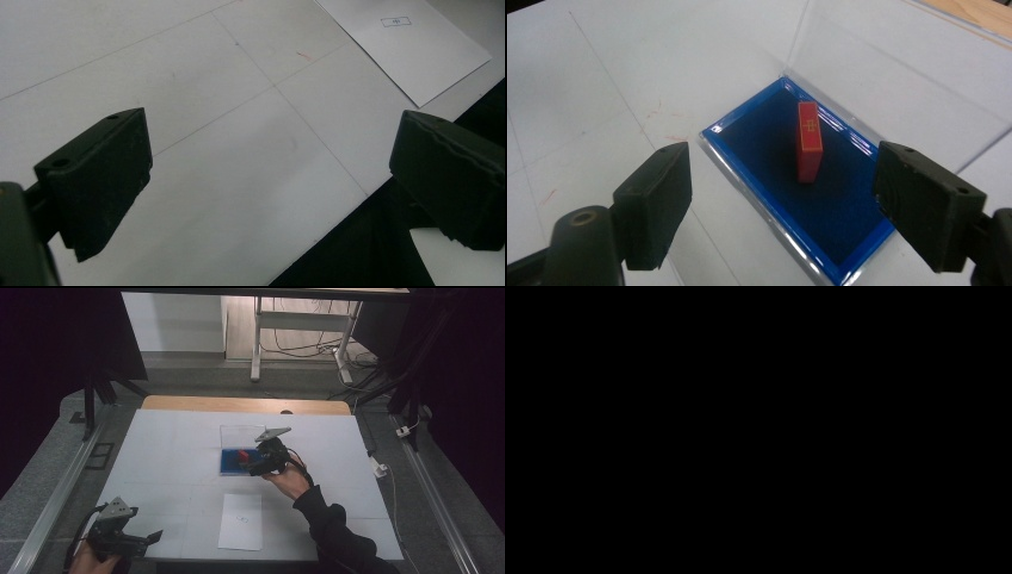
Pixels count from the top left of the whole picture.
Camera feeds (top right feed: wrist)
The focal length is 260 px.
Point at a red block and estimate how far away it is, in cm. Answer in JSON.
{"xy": [810, 142], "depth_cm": 13.1}
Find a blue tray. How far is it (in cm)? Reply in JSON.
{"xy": [745, 134], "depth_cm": 18.8}
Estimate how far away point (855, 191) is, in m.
0.160
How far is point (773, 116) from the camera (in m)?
0.195
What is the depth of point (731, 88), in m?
0.233
